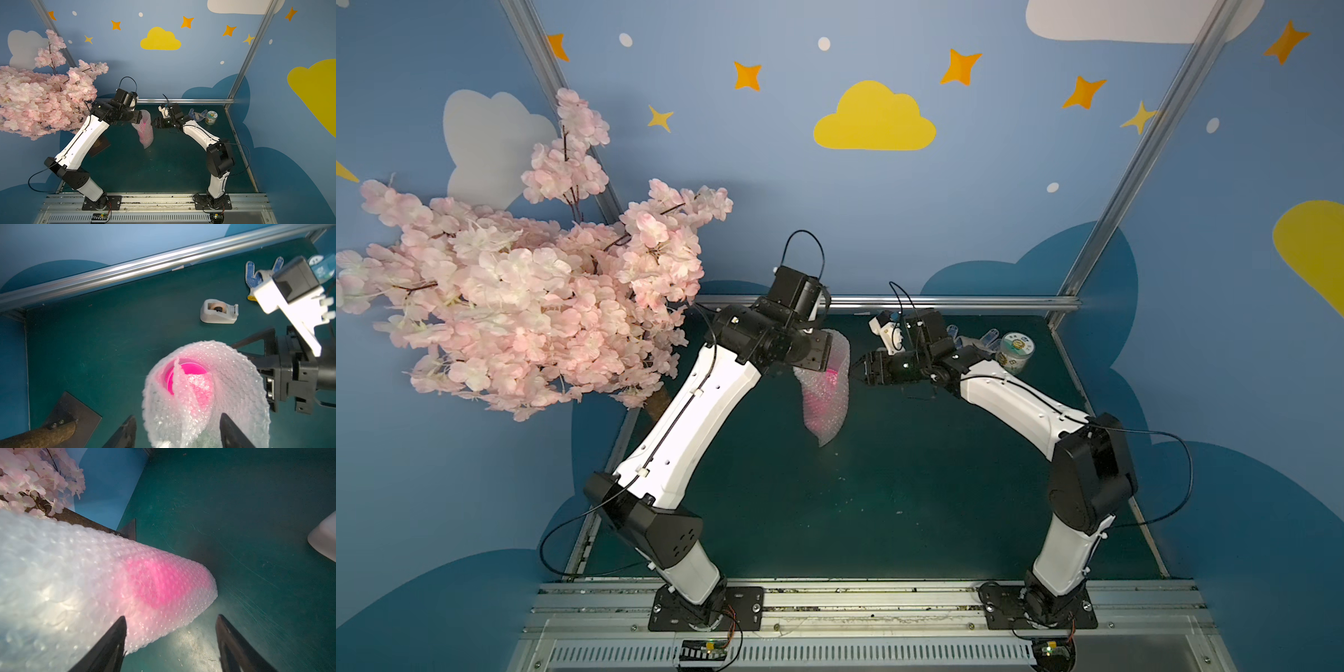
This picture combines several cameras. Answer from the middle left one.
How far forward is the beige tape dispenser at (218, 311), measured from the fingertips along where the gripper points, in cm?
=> Roughly 31.8 cm.
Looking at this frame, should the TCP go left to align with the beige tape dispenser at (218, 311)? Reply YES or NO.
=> NO.
